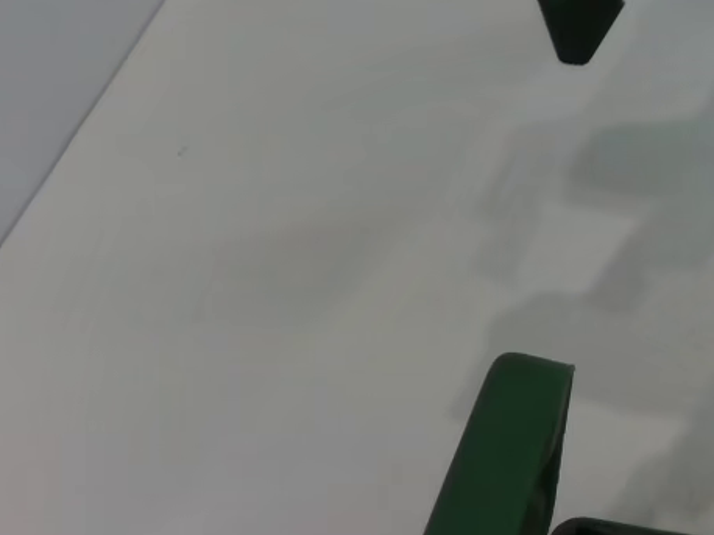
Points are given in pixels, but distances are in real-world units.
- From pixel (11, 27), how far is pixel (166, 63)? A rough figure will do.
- about 10 cm
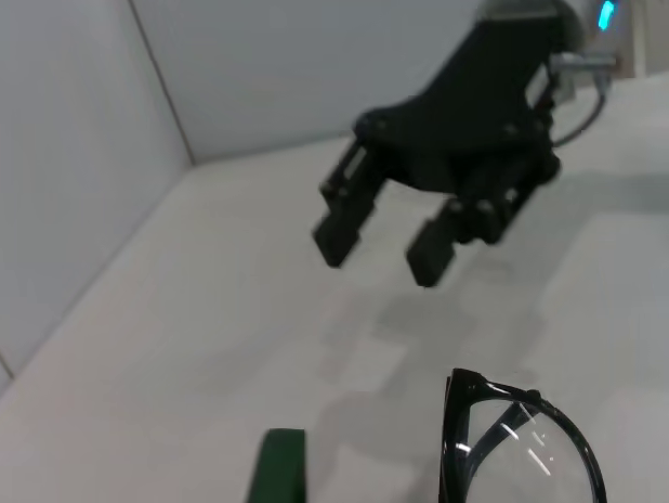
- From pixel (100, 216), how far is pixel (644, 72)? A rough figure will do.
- about 55 cm
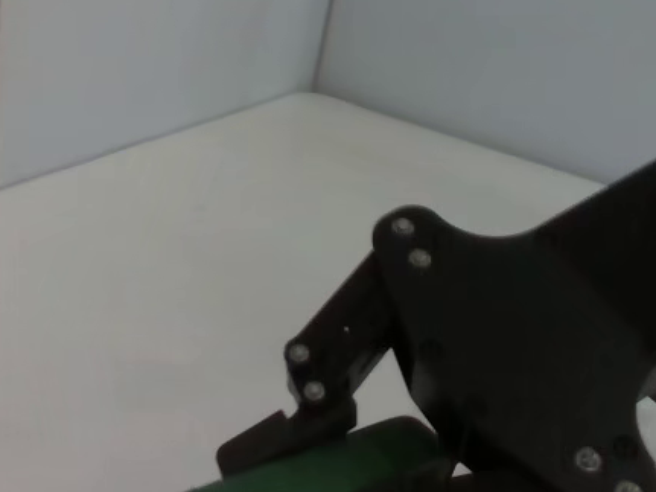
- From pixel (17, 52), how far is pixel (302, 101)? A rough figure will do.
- about 34 cm
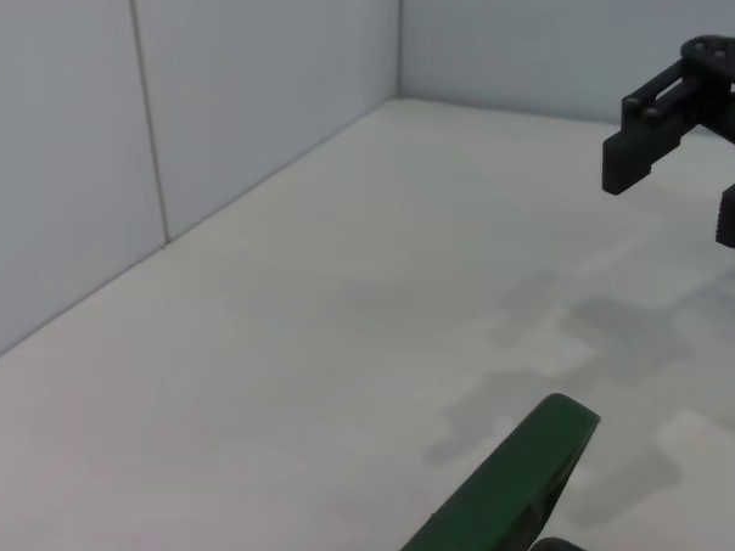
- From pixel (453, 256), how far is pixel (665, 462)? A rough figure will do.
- about 20 cm
